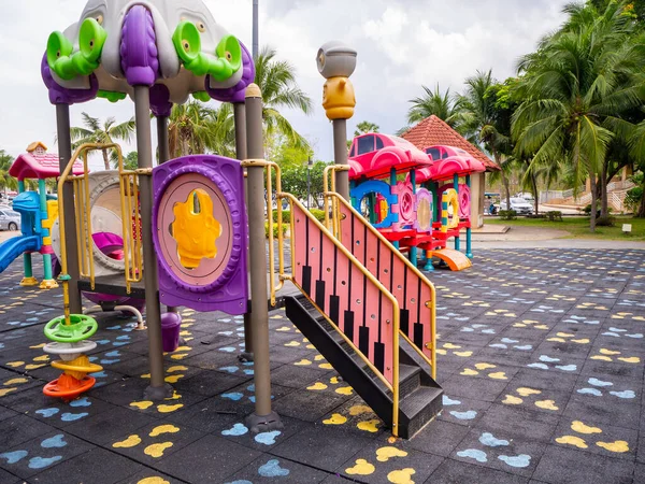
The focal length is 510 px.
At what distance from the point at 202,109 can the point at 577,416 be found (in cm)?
2545

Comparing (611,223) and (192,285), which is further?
(611,223)

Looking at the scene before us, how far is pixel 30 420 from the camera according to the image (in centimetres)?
386

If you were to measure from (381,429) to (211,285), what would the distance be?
1625 mm

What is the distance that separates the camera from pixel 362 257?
457 centimetres

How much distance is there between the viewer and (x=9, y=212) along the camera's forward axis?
105 feet

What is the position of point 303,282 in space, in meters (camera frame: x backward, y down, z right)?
(-3.84, 0.30, -0.14)

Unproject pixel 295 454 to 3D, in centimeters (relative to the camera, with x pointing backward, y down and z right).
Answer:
(-323, 134, -17)

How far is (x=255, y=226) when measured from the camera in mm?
3635

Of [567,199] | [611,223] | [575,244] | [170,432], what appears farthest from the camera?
[567,199]

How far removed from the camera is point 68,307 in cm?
452

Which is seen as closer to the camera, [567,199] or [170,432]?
[170,432]

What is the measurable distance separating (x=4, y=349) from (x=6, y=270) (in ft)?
28.1

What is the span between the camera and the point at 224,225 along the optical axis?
12.5 ft

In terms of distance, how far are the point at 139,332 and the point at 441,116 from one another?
32.7m

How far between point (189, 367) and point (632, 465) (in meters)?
3.76

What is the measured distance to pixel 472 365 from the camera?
195 inches

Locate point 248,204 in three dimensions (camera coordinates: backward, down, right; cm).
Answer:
(-366, -27, -53)

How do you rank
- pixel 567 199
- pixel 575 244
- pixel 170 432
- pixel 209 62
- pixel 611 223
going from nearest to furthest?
pixel 170 432 → pixel 209 62 → pixel 575 244 → pixel 611 223 → pixel 567 199

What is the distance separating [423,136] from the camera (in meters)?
24.7

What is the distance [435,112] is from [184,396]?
34437 millimetres

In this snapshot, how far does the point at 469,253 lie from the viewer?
13914mm

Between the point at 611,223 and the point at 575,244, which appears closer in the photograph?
the point at 575,244
